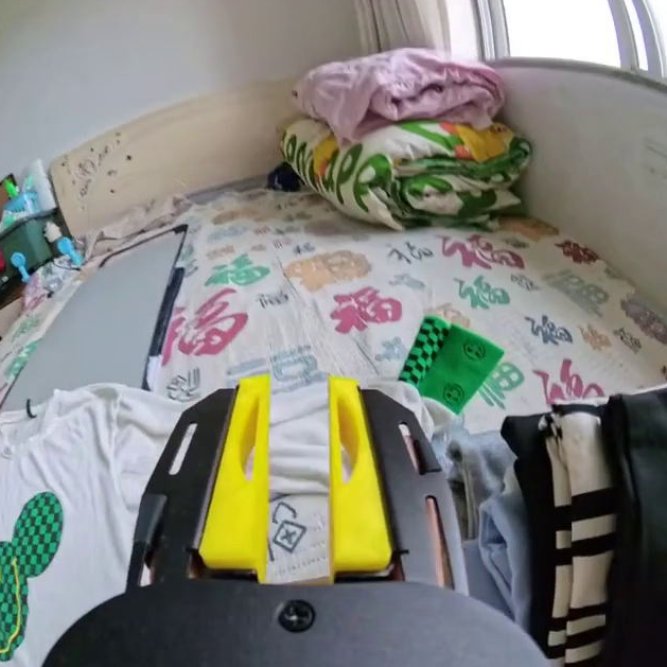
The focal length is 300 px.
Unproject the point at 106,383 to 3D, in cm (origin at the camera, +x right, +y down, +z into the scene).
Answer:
(-53.1, 9.6, 57.0)

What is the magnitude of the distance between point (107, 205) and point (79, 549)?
2741 millimetres

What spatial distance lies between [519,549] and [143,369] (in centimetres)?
73.5

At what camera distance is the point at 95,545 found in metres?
0.274

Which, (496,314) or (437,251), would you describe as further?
(437,251)

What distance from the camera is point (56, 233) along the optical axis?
1.812m

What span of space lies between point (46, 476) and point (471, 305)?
105.2 cm

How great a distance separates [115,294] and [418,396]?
1.182 m

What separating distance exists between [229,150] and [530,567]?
9.181 ft

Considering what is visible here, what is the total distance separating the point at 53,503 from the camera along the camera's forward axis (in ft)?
1.042

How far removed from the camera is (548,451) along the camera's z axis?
8.15 inches

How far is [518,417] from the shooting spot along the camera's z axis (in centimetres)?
25.4

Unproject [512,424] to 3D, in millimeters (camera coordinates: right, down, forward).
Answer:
(172, 78, 248)

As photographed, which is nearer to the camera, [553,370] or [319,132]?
[553,370]

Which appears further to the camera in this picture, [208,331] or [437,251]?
[437,251]

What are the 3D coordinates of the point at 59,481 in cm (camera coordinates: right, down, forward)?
(-50.2, 24.9, 35.3)

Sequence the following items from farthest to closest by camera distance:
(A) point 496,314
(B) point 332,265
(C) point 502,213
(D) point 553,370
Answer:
(C) point 502,213 → (B) point 332,265 → (A) point 496,314 → (D) point 553,370

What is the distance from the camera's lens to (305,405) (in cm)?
48.8

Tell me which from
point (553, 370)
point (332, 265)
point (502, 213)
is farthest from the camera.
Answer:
point (502, 213)

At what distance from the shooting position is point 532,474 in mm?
204

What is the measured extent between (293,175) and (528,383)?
76.14 inches

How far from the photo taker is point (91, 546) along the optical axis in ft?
0.890

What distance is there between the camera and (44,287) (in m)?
1.425
